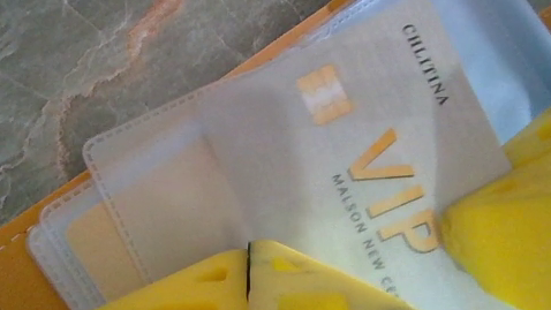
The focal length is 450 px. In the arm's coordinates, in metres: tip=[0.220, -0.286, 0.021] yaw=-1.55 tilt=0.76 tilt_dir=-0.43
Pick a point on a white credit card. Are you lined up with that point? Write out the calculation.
White credit card: at (382, 133)
Where the gripper would land, going straight down: (235, 260)
Offset right in the picture ~ 0.027 m
Offset up in the picture ~ 0.027 m
Picture right, in the arm's axes = (cos(yaw), sin(yaw)) = (cos(-1.55), sin(-1.55)) = (0.021, -1.000)
Picture up, in the arm's axes = (-sin(yaw), cos(yaw)) = (1.000, 0.021)
Move = offset right * picture right + offset up * picture up = 0.027 * (0.021, -1.000) + 0.027 * (1.000, 0.021) = (0.028, -0.026) m
New position = tip + move = (0.220, -0.286) + (0.028, -0.026) = (0.248, -0.312) m
Length of the move = sqrt(0.028**2 + (-0.026)**2) = 0.038 m
Lined up (within 0.02 m)? 0.038 >= 0.02, so no
